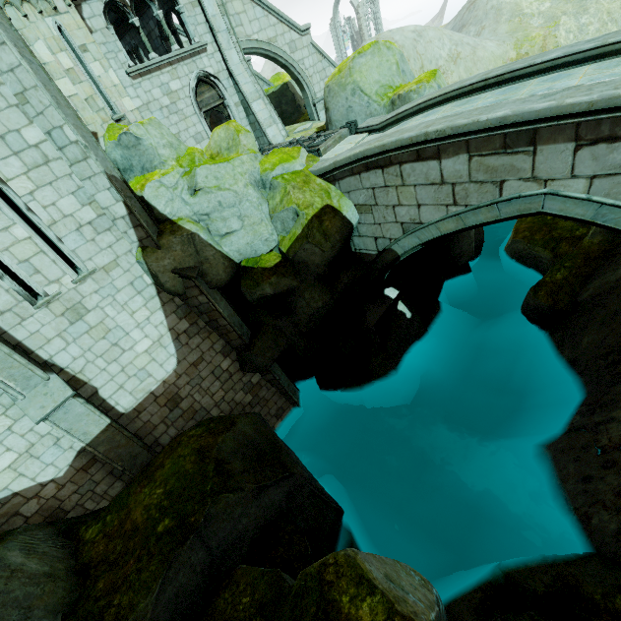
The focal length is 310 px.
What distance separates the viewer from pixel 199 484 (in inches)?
273

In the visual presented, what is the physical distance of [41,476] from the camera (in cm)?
758

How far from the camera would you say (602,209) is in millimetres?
5258

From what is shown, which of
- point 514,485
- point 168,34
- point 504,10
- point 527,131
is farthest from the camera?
point 504,10

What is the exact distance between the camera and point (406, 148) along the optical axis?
260 inches

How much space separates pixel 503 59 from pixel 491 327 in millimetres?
39663

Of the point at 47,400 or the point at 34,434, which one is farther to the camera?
the point at 34,434

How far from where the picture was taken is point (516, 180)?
580 centimetres

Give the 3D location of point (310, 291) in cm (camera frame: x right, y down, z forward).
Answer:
(0, -53, 896)

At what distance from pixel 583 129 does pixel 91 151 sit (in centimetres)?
915

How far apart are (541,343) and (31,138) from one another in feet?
51.5

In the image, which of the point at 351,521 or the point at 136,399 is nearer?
the point at 136,399

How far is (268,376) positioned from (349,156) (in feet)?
25.3

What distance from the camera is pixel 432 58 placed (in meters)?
37.0

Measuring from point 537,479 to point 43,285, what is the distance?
13350mm

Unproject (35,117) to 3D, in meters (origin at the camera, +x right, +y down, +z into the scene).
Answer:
(-5.50, -3.87, 6.36)

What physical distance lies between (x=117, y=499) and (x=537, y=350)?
13926mm

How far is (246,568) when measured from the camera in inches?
238

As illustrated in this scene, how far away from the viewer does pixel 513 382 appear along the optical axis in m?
12.2

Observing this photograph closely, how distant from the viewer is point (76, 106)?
924 cm

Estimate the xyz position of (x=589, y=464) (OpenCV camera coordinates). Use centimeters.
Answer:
(674, 370, 755)

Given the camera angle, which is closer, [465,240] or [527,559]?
[527,559]

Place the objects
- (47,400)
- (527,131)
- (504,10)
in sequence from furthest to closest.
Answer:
(504,10) > (47,400) > (527,131)
